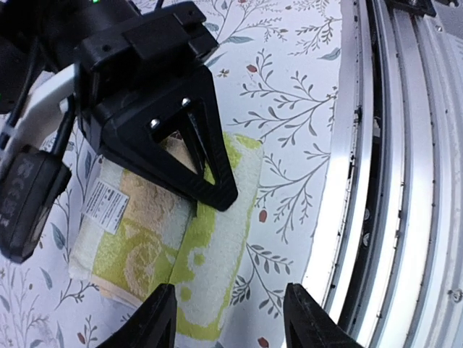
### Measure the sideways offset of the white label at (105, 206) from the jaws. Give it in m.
That's 0.093 m to the left.

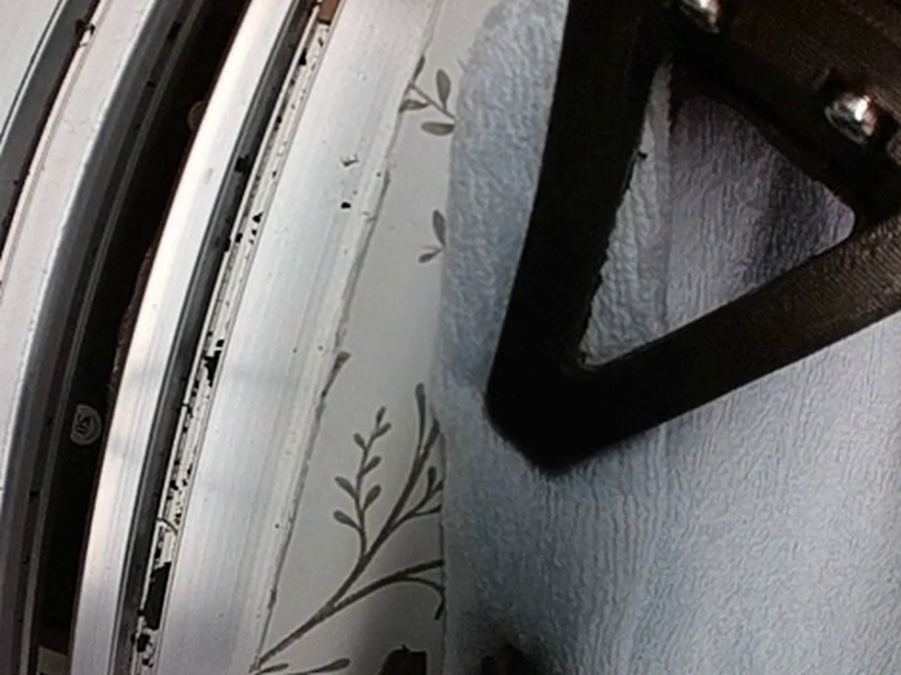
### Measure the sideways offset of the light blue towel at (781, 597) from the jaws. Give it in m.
That's 0.069 m to the right.

